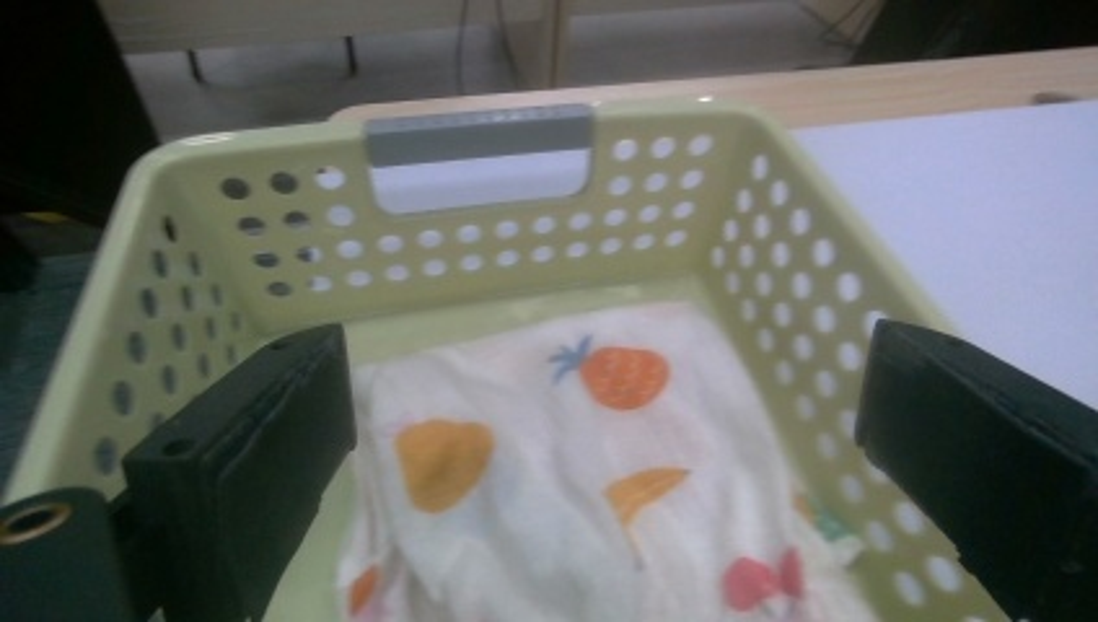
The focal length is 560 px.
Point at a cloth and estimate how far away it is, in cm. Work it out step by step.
Position in the image: (609, 478)
Edge pixels: (356, 462), (785, 462)
Span in pixels = 785 − 356 = 429 px
Physical span ≈ 13.2 cm
Distance from the camera = focal length × physical span ÷ span in pixels = 560 × 13.2 ÷ 429 = 17.2 cm
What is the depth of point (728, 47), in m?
1.779
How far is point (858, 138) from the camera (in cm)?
34.8
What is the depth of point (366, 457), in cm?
17.5
